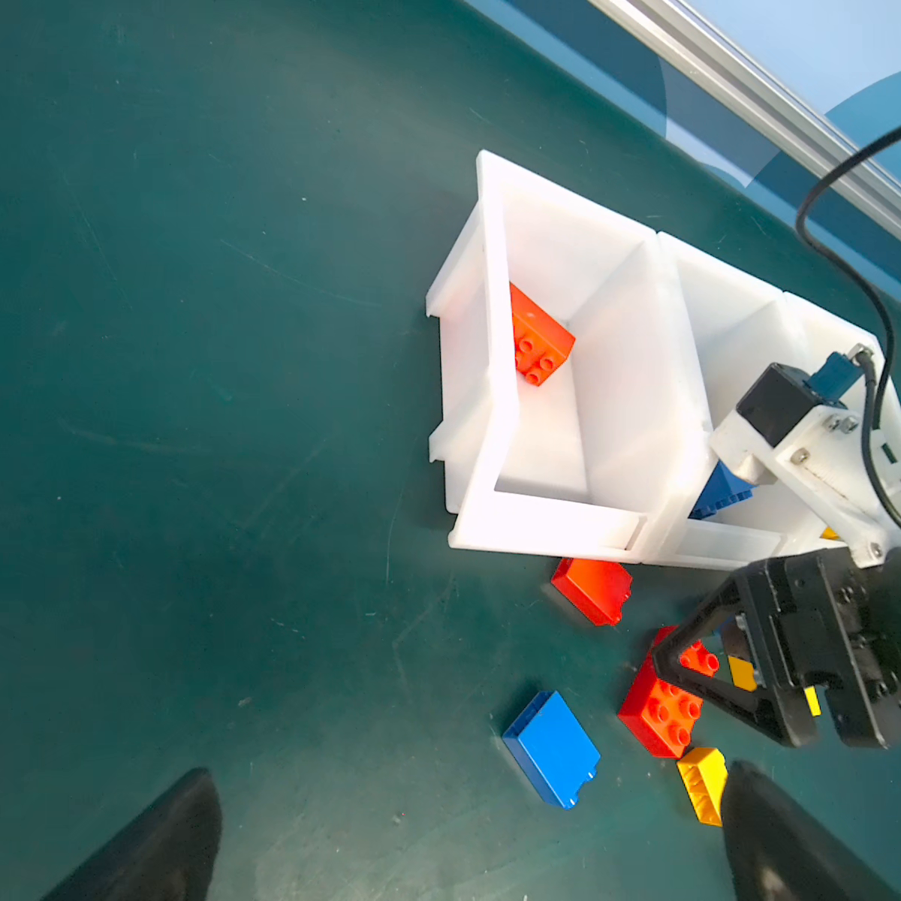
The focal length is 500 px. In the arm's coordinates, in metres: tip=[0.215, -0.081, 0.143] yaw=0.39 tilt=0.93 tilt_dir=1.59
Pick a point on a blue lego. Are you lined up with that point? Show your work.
Blue lego: pixel (549, 745)
Where the gripper would land if lowered straight down: (318, 737)
Error right in the image ~ 0.104 m
Error up in the image ~ -0.007 m
Image right, in the arm's axes = (cos(yaw), sin(yaw)) = (cos(0.39), sin(0.39)) = (0.925, 0.380)
Image up, in the arm's axes = (-sin(yaw), cos(yaw)) = (-0.380, 0.925)
Move = error right * image right + error up * image up = 0.104 * (0.925, 0.380) + (-0.007) * (-0.380, 0.925) = (0.099, 0.033) m
Target = tip + move = (0.215, -0.081) + (0.099, 0.033) = (0.314, -0.048) m
Length of the move = sqrt(0.099**2 + 0.033**2) = 0.104 m
Lined up (within 0.02 m)? 0.104 >= 0.02, so no
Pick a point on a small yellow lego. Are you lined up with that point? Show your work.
Small yellow lego: pixel (700, 767)
Where the gripper would land if lowered straight down: (318, 737)
Error right in the image ~ 0.203 m
Error up in the image ~ -0.021 m
Image right, in the arm's axes = (cos(yaw), sin(yaw)) = (cos(0.39), sin(0.39)) = (0.925, 0.380)
Image up, in the arm's axes = (-sin(yaw), cos(yaw)) = (-0.380, 0.925)
Move = error right * image right + error up * image up = 0.203 * (0.925, 0.380) + (-0.021) * (-0.380, 0.925) = (0.196, 0.058) m
Target = tip + move = (0.215, -0.081) + (0.196, 0.058) = (0.411, -0.023) m
Length of the move = sqrt(0.196**2 + 0.058**2) = 0.204 m
Lined up (within 0.02 m)? 0.204 >= 0.02, so no
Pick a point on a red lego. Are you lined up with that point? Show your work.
Red lego: pixel (660, 711)
Where the gripper would land if lowered straight down: (318, 737)
Error right in the image ~ 0.174 m
Error up in the image ~ 0.007 m
Image right, in the arm's axes = (cos(yaw), sin(yaw)) = (cos(0.39), sin(0.39)) = (0.925, 0.380)
Image up, in the arm's axes = (-sin(yaw), cos(yaw)) = (-0.380, 0.925)
Move = error right * image right + error up * image up = 0.174 * (0.925, 0.380) + 0.007 * (-0.380, 0.925) = (0.158, 0.073) m
Target = tip + move = (0.215, -0.081) + (0.158, 0.073) = (0.373, -0.008) m
Length of the move = sqrt(0.158**2 + 0.073**2) = 0.174 m
Lined up (within 0.02 m)? 0.174 >= 0.02, so no
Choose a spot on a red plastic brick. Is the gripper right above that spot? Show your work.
Red plastic brick: pixel (595, 583)
Where the gripper would land if lowered straight down: (318, 737)
Error right in the image ~ 0.139 m
Error up in the image ~ 0.066 m
Image right, in the arm's axes = (cos(yaw), sin(yaw)) = (cos(0.39), sin(0.39)) = (0.925, 0.380)
Image up, in the arm's axes = (-sin(yaw), cos(yaw)) = (-0.380, 0.925)
Move = error right * image right + error up * image up = 0.139 * (0.925, 0.380) + 0.066 * (-0.380, 0.925) = (0.103, 0.114) m
Target = tip + move = (0.215, -0.081) + (0.103, 0.114) = (0.318, 0.033) m
Length of the move = sqrt(0.103**2 + 0.114**2) = 0.154 m
Lined up (within 0.02 m)? 0.154 >= 0.02, so no
